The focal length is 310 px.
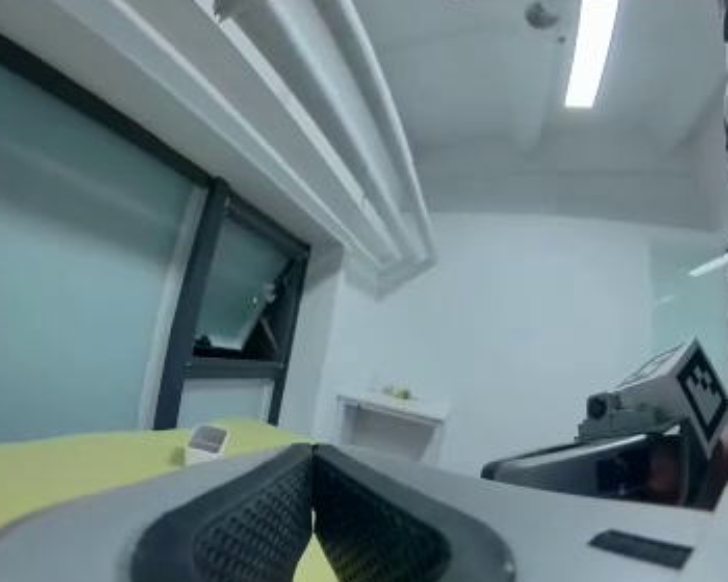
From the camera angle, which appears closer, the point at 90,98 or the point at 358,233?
the point at 90,98

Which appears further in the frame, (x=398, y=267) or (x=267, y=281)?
(x=398, y=267)

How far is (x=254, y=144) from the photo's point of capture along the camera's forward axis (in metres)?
1.173

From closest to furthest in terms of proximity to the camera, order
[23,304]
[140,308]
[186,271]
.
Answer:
[23,304]
[140,308]
[186,271]

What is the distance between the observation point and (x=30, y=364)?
653mm

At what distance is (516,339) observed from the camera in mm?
2557

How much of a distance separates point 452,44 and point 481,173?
4.159ft

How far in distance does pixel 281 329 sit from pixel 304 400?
0.507 metres

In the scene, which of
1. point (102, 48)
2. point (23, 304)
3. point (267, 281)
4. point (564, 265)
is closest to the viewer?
point (102, 48)

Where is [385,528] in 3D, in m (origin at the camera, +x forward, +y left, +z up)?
(0.069, -0.007, -0.060)

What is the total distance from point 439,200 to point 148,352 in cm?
277.5

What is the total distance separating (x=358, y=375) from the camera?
2.724m

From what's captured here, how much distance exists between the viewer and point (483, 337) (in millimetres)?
2637

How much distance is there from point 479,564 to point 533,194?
329.4 centimetres

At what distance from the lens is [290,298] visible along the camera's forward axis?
83.73 inches

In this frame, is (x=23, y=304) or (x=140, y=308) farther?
(x=140, y=308)

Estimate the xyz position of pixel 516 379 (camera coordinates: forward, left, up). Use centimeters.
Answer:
(248.8, -127.0, -71.6)

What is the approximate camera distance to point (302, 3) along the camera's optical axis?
744 millimetres

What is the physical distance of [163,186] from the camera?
1112 millimetres

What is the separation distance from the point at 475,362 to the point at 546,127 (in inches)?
90.04

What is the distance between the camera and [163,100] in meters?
0.784

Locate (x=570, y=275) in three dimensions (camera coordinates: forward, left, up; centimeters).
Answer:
(254.3, -178.2, 13.2)

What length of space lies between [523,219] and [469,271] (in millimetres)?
702
